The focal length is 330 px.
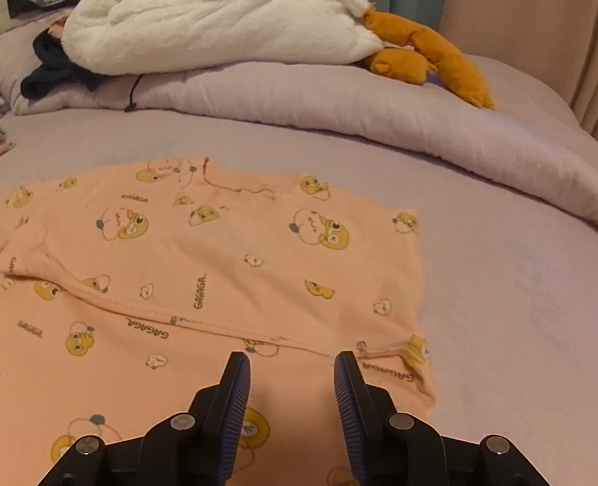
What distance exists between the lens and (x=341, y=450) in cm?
13.2

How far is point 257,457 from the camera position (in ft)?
0.418

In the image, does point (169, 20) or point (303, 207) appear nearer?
point (303, 207)

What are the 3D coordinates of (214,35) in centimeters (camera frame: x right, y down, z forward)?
(-10.8, -27.6, 36.1)

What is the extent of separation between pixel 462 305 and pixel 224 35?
411 mm

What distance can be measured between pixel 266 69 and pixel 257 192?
21.8 centimetres

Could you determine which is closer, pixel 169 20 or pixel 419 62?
pixel 169 20

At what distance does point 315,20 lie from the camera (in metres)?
0.393

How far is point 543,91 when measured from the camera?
0.628 metres

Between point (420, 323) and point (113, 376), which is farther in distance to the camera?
point (420, 323)

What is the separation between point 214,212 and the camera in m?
0.260

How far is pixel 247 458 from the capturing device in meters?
0.126

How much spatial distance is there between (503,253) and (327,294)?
0.175 m

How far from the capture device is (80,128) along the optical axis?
16.24 inches

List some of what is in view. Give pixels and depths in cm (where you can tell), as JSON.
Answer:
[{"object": "dark garment", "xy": [52, 63]}, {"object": "white plush goose", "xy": [211, 26], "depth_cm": 35.1}, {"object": "lilac bed sheet", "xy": [560, 338], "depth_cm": 18.7}, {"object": "rolled lilac duvet", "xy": [349, 110], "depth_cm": 35.8}]

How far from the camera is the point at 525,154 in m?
0.311

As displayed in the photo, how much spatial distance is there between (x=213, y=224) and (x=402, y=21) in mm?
457

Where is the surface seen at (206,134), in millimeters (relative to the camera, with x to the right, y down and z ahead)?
(-112, -136, 380)
